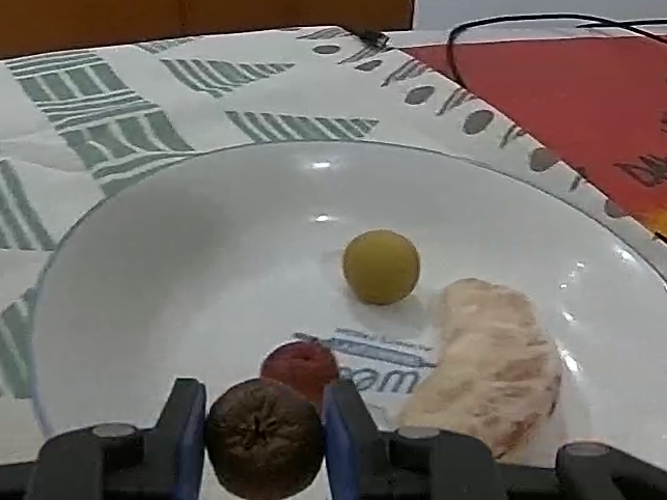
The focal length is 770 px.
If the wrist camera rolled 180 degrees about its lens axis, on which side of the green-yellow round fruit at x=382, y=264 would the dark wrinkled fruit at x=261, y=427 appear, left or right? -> right
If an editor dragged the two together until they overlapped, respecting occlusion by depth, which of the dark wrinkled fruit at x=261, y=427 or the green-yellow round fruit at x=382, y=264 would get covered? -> the green-yellow round fruit
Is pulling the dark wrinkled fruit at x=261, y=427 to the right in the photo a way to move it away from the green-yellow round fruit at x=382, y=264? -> no
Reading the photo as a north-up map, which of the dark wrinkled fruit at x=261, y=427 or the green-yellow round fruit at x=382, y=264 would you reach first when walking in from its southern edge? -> the dark wrinkled fruit
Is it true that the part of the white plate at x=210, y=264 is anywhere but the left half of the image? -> no
